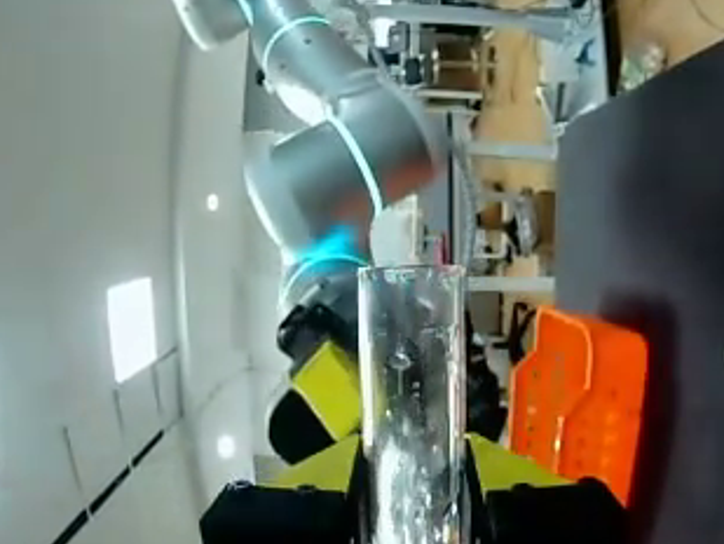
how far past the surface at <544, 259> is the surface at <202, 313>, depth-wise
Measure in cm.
197 centimeters.

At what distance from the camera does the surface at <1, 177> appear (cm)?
174 centimeters.

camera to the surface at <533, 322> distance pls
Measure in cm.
296 centimeters.

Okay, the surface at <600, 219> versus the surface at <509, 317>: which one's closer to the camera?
The surface at <600, 219>.

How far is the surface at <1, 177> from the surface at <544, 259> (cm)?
253 centimeters.

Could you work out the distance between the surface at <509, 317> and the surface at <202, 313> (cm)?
257 centimeters.

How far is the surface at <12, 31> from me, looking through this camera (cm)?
163 centimeters.

